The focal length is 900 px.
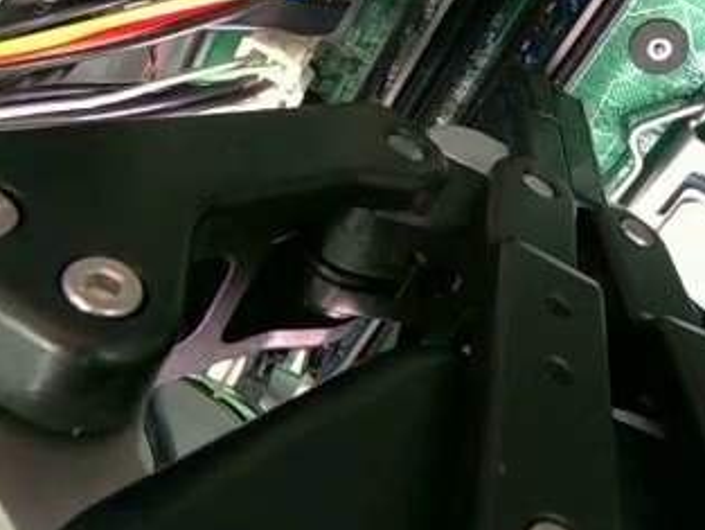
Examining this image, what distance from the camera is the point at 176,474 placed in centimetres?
7.0

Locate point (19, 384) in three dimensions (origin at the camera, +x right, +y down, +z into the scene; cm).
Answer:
(-2.6, 0.9, 7.5)

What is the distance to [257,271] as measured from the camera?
0.112 meters

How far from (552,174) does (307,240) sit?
40 millimetres

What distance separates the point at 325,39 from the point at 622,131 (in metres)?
0.066

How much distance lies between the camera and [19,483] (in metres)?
0.073

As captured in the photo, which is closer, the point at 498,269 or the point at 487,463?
the point at 487,463

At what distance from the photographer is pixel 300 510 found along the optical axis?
0.230ft

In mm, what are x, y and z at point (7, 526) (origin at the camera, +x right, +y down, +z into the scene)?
(-25, 19, 71)

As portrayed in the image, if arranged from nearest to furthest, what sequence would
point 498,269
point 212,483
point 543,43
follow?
point 212,483 < point 498,269 < point 543,43

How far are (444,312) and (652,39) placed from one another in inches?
3.42

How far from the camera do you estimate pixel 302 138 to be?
0.356ft

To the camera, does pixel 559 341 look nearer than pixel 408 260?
Yes

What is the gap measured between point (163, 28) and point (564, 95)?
0.071 m

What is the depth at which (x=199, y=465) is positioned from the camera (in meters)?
0.071

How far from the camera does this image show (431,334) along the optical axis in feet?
0.387

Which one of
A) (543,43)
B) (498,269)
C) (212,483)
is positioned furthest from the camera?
(543,43)

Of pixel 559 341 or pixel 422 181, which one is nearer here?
pixel 559 341

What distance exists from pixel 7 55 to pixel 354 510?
9.7 centimetres

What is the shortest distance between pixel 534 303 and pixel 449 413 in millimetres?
16

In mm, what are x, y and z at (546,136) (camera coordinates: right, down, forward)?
(32, -21, 144)

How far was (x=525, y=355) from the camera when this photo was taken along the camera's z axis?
85mm

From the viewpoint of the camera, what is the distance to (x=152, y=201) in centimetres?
8.8
